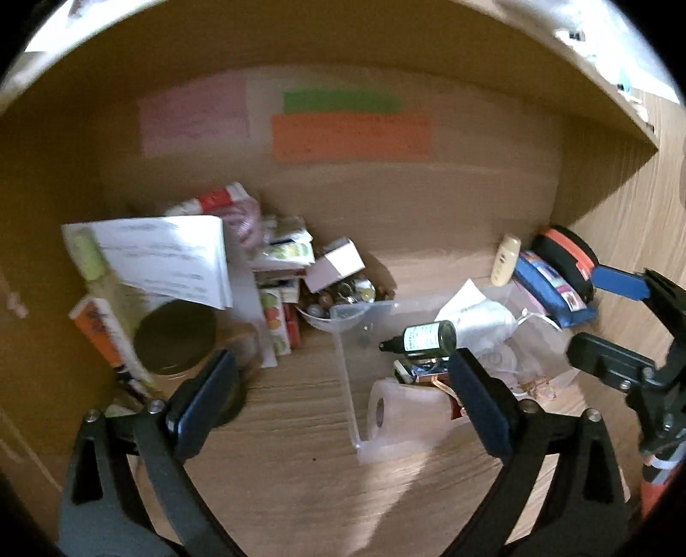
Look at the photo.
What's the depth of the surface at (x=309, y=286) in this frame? Its depth is about 0.312m.
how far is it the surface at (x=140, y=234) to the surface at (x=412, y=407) It's about 0.256m.
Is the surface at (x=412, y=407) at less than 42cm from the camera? Yes.
